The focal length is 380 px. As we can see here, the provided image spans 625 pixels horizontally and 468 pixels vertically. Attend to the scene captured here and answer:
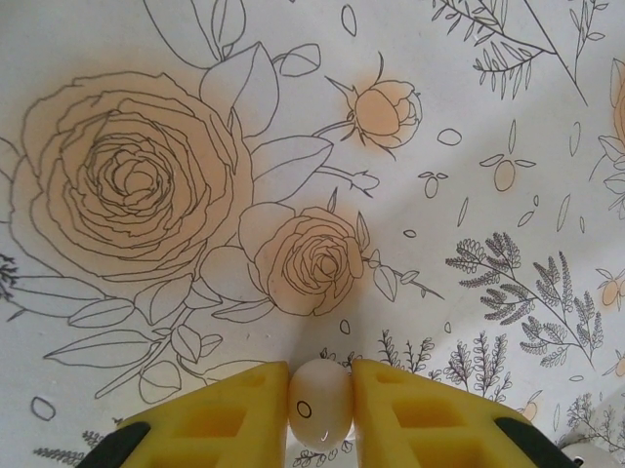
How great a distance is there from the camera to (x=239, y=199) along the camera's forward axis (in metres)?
0.079

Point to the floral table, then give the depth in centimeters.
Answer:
[147, 175], 7.1 centimeters

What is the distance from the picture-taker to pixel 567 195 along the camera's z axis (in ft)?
0.425

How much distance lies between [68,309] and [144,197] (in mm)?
25

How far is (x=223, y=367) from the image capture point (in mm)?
86

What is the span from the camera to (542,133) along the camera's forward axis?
0.382 feet

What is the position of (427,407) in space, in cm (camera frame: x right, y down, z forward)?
(2.1, 3.3, 7.1)

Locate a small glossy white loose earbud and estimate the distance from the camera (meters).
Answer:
(319, 404), 0.082 meters

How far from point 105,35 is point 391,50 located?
0.192ft

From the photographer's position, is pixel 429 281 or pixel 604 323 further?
pixel 604 323

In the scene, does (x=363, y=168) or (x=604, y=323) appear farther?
(x=604, y=323)

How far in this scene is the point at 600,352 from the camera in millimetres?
164

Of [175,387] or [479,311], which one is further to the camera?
[479,311]

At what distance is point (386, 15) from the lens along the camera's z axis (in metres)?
0.085

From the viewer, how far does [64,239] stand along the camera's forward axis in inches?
2.63

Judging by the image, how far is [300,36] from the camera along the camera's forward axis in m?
0.077

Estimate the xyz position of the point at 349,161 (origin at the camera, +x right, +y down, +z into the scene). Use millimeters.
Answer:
(8, -17, 89)

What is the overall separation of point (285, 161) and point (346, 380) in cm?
5.1

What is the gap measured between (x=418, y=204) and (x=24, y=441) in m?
0.099
